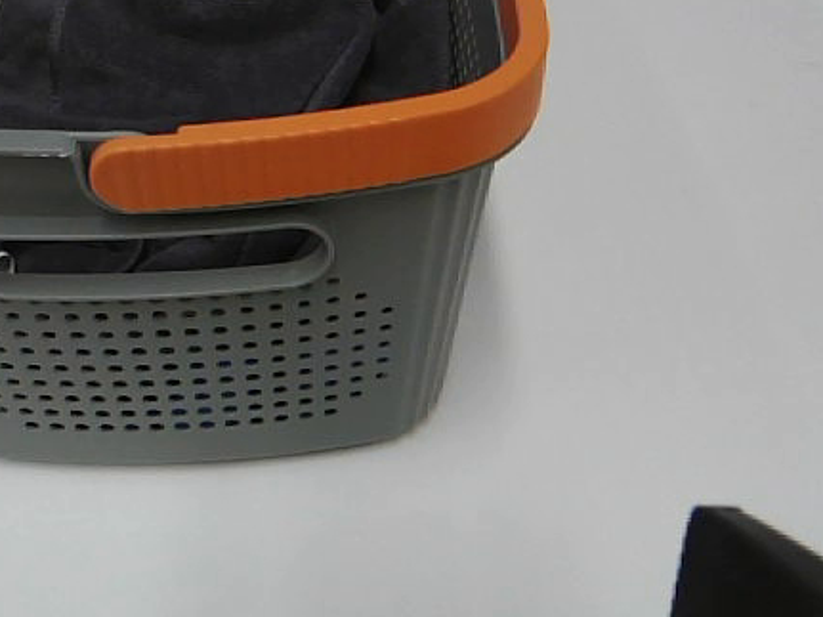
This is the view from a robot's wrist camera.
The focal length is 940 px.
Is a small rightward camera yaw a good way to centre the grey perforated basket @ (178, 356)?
no
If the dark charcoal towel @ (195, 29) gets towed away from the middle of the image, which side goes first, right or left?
left
